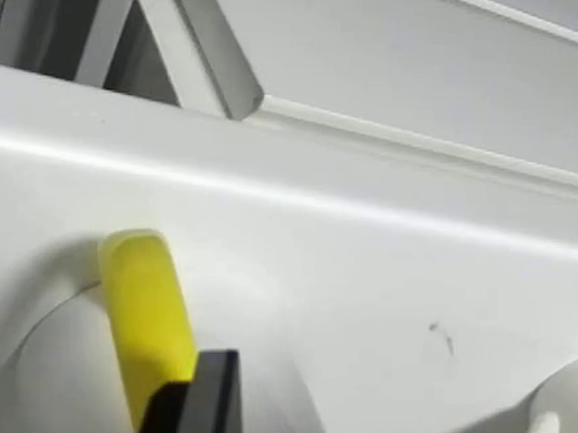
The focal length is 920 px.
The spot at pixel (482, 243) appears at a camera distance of two hundred eighty-one millimetres.
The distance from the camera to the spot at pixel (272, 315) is two hundred seventy-two millimetres.
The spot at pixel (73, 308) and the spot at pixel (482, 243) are one hundred twenty-four millimetres apart.
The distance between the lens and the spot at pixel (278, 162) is two hundred fifty-six millimetres.
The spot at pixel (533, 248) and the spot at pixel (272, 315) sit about eighty-seven millimetres from each other.
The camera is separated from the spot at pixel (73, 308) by two hundred forty-three millimetres.
